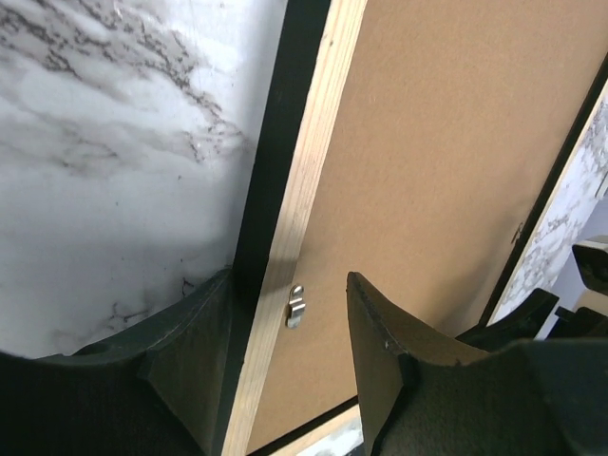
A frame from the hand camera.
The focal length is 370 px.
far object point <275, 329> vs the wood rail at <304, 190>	Point <275, 329>.
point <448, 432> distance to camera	2.1 in.
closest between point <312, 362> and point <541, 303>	Point <312, 362>.
